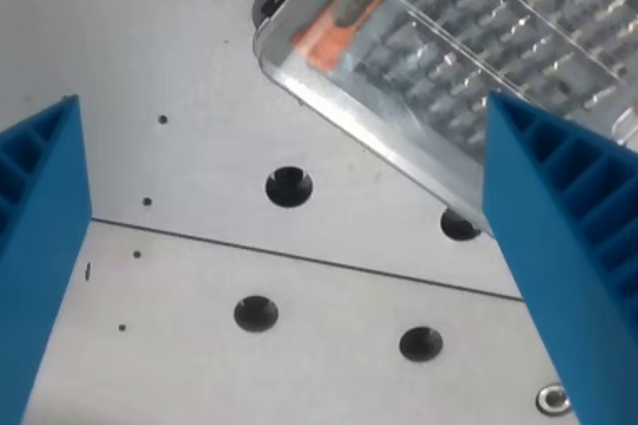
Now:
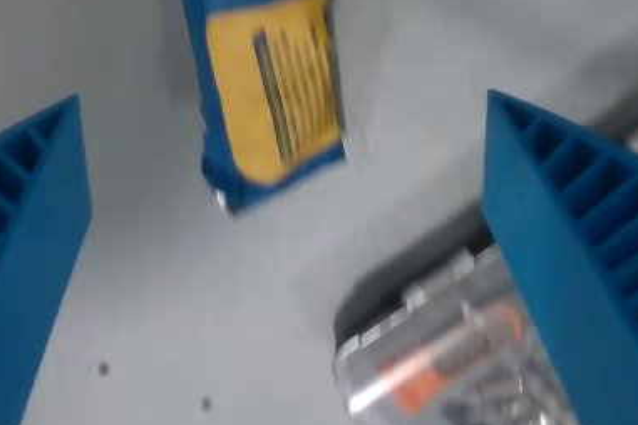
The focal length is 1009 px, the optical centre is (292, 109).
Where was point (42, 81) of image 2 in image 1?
out of view
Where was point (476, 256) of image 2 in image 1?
out of view
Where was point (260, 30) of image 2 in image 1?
out of view
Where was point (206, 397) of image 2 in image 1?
[160, 114]
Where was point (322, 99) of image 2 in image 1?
out of view
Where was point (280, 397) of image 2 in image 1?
[224, 100]
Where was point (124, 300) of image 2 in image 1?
[66, 28]
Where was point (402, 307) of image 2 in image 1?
out of view
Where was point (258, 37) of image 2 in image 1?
out of view
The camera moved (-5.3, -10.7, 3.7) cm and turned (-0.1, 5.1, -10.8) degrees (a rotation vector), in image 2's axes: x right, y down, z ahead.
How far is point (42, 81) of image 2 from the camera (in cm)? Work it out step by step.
Match in image 1: out of view, so can't triangulate
Depth ≈ 28.4 cm
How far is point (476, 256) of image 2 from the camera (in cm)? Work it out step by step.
Match in image 1: out of view, so can't triangulate
Depth ≈ 29.9 cm
